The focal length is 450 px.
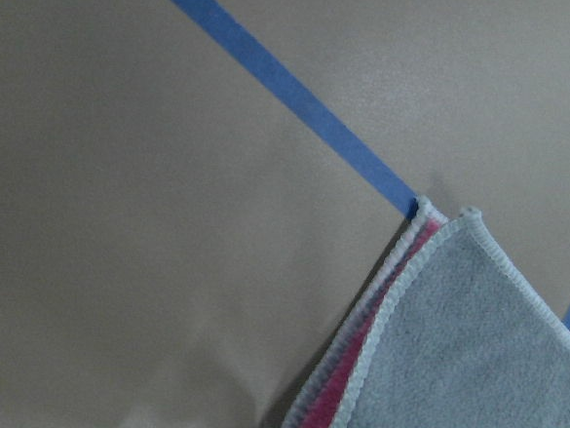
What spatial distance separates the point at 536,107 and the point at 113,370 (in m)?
0.211

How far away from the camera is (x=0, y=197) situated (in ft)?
0.422

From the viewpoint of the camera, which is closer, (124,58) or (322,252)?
(124,58)

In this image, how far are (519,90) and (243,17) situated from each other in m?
0.134

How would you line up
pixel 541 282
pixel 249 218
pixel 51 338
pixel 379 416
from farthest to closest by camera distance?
pixel 541 282 > pixel 379 416 > pixel 249 218 > pixel 51 338

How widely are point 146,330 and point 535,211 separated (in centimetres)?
18.3

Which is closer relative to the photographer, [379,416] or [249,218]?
[249,218]

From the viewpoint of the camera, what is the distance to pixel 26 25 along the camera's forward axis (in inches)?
5.06

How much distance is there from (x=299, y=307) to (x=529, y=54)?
0.517ft

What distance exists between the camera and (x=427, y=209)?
0.188 m

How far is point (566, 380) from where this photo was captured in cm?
22.5

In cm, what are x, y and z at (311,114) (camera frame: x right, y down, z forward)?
(1.0, -3.6, 16.7)

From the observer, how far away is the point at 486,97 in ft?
0.657

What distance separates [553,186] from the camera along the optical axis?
0.221 metres

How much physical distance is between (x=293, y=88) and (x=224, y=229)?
56 mm

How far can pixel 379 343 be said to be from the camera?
0.592 ft

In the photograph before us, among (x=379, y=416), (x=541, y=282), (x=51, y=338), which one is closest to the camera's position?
(x=51, y=338)

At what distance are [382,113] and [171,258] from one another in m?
0.098

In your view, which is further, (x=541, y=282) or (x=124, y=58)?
(x=541, y=282)

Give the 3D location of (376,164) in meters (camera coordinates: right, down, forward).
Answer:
(0.036, -0.020, 0.179)

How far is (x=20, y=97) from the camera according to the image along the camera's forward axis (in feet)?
0.423

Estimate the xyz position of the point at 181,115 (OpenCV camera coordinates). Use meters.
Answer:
(-0.034, -0.032, 0.148)

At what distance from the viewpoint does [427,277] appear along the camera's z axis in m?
0.189
